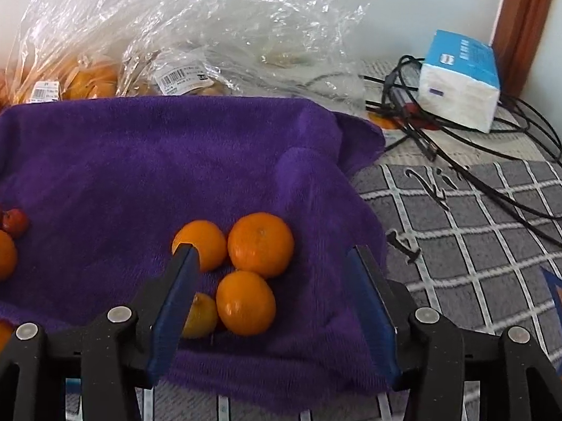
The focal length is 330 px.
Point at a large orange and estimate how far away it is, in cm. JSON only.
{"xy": [203, 234], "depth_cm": 18.5}
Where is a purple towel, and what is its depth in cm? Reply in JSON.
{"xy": [105, 176], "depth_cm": 24.9}
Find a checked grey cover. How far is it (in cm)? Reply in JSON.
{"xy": [478, 265], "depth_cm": 19.1}
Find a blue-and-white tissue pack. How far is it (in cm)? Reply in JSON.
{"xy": [460, 85], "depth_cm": 28.6}
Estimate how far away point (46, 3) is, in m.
0.29
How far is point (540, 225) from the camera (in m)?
0.22
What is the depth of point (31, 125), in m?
0.27
